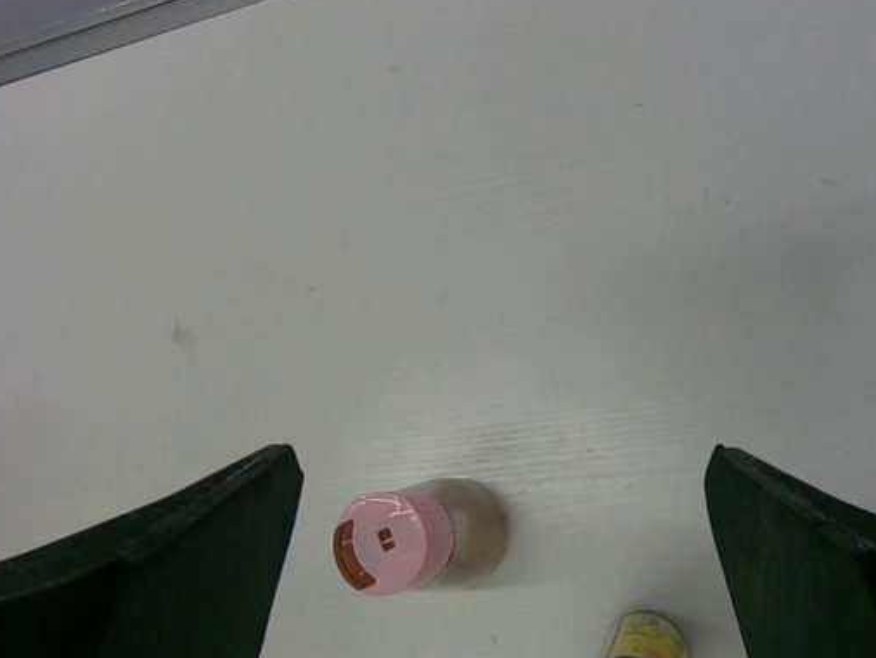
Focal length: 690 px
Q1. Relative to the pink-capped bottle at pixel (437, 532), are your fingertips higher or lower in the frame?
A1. The fingertips are higher in the frame.

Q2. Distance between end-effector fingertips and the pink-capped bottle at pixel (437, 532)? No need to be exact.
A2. I estimate 0.18 m.

